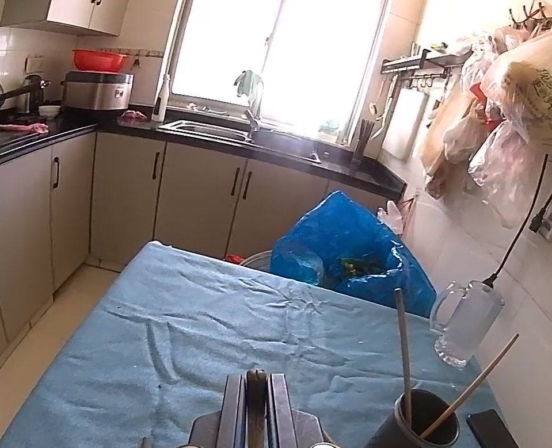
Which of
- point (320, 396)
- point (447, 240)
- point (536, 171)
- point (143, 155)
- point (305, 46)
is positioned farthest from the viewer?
point (305, 46)

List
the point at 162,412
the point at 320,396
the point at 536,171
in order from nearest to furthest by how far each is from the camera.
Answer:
1. the point at 162,412
2. the point at 320,396
3. the point at 536,171

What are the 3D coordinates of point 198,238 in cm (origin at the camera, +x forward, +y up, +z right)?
(167.1, -6.4, -37.1)

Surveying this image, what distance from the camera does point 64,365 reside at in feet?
1.119

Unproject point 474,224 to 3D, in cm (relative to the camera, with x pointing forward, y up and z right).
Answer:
(94.4, 2.3, 59.1)

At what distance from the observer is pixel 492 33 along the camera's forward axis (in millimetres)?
773

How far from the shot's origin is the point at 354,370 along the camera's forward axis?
1.613 ft

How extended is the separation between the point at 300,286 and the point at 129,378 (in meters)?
0.389

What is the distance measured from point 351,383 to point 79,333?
0.390 metres

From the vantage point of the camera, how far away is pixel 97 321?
0.430 meters

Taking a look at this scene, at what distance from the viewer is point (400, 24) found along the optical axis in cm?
178.0

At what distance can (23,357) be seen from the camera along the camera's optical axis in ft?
3.451

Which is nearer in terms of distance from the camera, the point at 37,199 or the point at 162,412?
the point at 162,412

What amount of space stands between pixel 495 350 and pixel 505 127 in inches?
20.82

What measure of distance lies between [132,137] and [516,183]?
4.867ft

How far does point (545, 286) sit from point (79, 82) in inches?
72.36

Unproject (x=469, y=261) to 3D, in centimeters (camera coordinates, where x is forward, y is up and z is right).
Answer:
(91.4, -8.6, 56.4)

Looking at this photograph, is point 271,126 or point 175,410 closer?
point 175,410

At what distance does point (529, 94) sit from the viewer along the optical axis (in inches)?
21.02

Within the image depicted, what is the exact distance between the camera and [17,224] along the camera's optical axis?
1.009m

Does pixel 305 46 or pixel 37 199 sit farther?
pixel 305 46

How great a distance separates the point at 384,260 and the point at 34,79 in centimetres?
176.9

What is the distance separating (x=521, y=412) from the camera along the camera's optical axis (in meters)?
0.527
